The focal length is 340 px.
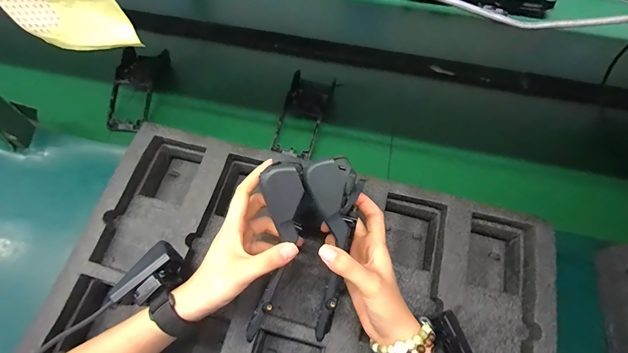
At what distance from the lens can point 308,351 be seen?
44.0 cm

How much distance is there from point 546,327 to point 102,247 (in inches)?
22.02

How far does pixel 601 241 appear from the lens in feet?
1.603

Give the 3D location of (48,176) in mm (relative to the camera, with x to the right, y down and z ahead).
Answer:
(-450, 0, 568)

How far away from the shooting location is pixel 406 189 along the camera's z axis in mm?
460

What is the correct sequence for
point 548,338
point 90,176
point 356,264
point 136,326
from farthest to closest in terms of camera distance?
1. point 90,176
2. point 548,338
3. point 136,326
4. point 356,264

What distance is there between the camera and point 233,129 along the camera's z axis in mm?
626

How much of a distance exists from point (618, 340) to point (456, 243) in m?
0.243

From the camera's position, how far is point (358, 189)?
1.233 ft

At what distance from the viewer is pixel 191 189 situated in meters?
0.461

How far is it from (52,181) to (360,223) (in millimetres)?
529

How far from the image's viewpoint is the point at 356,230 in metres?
0.378

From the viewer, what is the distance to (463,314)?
42.1 centimetres

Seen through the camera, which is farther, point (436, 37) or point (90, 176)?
point (436, 37)

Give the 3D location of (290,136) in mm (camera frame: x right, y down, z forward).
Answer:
(-42, -72, 599)

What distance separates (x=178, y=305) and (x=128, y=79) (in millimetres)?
480

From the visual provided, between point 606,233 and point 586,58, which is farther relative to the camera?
point 586,58

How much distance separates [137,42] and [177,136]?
15.7 centimetres

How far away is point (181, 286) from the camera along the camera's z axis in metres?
0.345

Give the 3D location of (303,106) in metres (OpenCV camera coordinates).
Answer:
(-0.020, -0.131, 0.625)

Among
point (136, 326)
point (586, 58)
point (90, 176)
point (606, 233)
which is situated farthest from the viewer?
point (586, 58)

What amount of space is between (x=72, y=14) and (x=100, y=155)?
294 mm

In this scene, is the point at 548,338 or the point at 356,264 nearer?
the point at 356,264
